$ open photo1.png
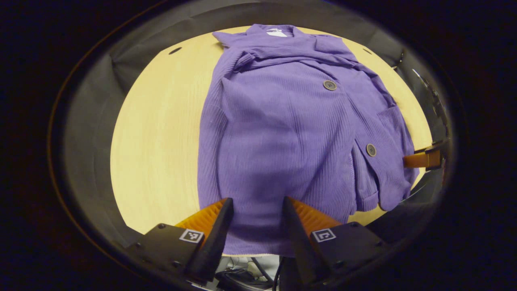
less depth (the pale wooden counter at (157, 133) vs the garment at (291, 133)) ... the garment
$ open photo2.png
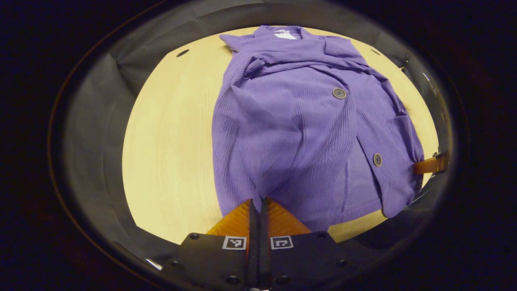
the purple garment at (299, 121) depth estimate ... 165 mm
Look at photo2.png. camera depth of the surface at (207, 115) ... 215 mm
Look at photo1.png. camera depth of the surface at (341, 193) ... 136 mm
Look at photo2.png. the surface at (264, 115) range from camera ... 168 mm
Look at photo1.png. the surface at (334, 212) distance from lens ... 126 mm
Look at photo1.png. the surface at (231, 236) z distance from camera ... 130 mm
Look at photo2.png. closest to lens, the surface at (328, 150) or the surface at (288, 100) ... the surface at (328, 150)
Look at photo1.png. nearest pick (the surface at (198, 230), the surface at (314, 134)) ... the surface at (198, 230)
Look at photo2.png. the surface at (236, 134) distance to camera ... 172 mm
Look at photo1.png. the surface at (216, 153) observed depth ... 157 mm
